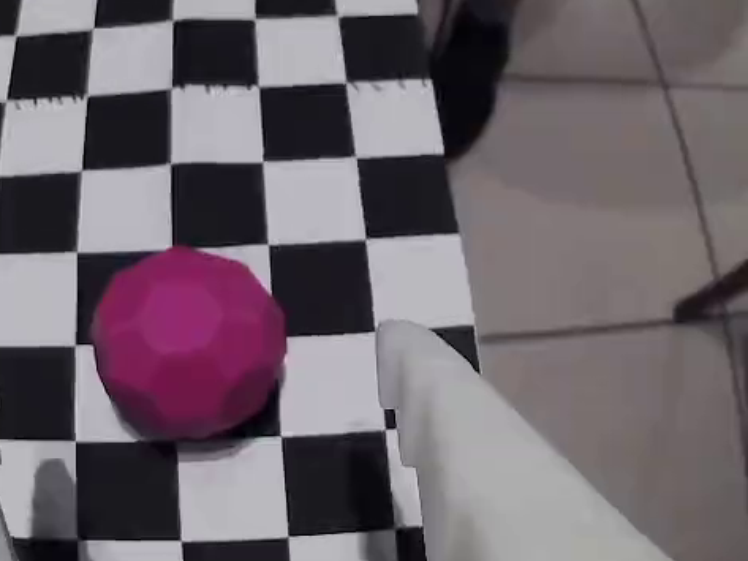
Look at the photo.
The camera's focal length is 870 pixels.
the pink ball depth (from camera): 13.5 centimetres
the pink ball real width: 3.3 centimetres
